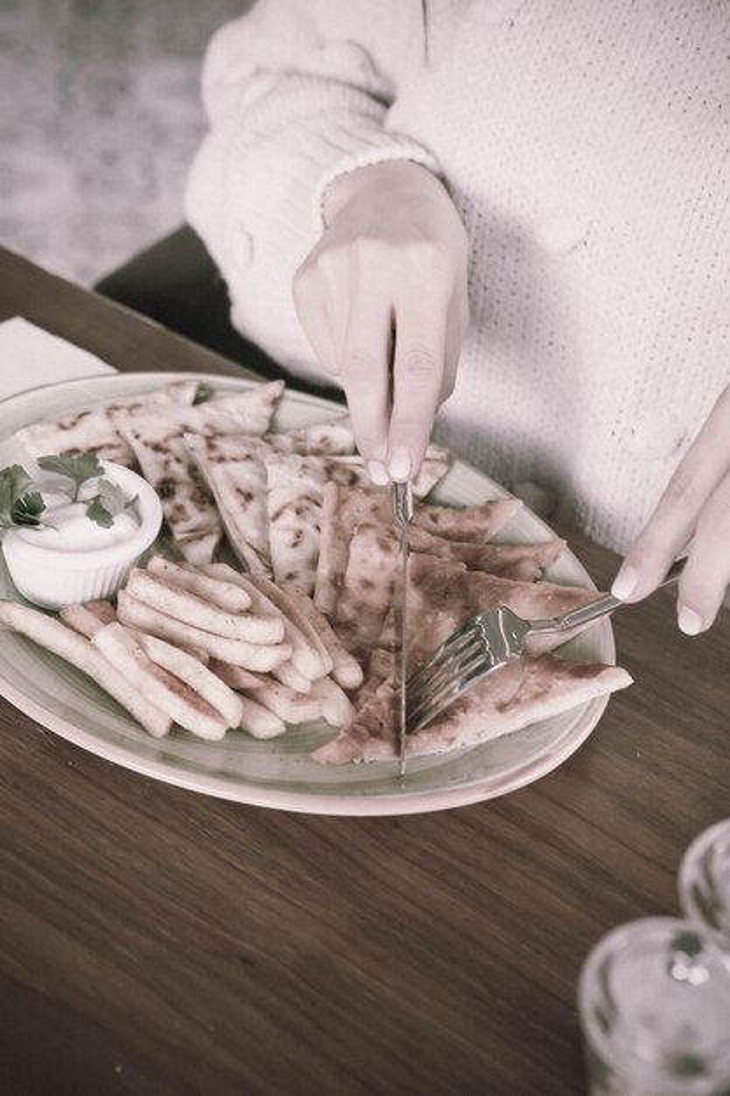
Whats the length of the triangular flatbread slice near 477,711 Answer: about 133 millimetres
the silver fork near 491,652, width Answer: about 23 millimetres
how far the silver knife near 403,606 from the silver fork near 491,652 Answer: about 46 millimetres
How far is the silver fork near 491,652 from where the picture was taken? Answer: about 691 millimetres
